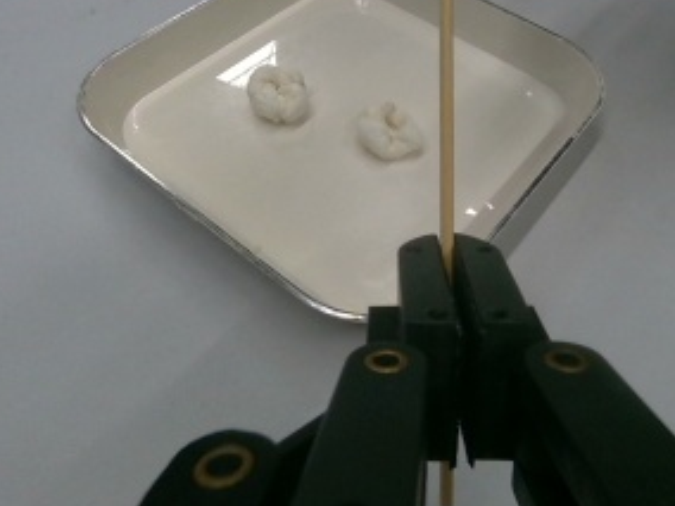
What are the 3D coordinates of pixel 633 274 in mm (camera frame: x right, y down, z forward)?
(98, 7, 162)

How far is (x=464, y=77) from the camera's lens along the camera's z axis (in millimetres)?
210

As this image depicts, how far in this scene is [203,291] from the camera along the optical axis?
0.165 meters

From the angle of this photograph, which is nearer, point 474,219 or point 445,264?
point 445,264

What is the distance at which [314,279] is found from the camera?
16.3cm

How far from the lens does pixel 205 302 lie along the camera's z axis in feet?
0.532

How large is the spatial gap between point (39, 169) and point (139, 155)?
0.035 metres

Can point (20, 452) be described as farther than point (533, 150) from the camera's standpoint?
No

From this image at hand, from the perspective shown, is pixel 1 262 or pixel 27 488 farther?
pixel 1 262

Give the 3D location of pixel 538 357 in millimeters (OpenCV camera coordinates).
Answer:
(27, 14, 66)

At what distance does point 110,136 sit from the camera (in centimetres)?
18.9

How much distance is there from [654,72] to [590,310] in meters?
0.129

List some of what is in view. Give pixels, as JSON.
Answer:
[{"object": "skewer", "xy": [445, 105]}]

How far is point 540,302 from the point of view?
0.158m

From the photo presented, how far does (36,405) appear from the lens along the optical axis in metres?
0.148

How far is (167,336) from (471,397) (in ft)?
0.355

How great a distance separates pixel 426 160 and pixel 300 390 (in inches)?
3.68

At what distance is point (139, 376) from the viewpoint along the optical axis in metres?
0.151
